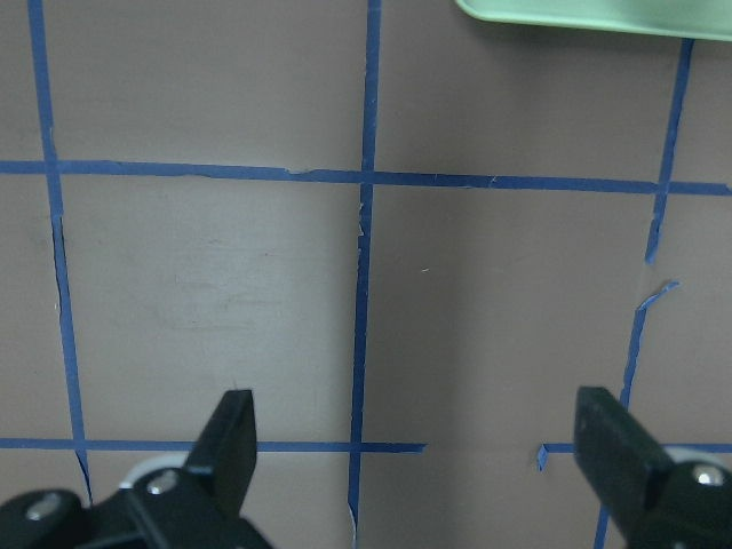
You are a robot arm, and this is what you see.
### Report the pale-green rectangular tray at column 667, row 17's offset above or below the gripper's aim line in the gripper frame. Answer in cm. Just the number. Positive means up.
17.5

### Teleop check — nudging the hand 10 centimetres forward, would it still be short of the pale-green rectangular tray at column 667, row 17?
Yep

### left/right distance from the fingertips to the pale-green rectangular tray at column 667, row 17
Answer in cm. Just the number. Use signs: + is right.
20.0

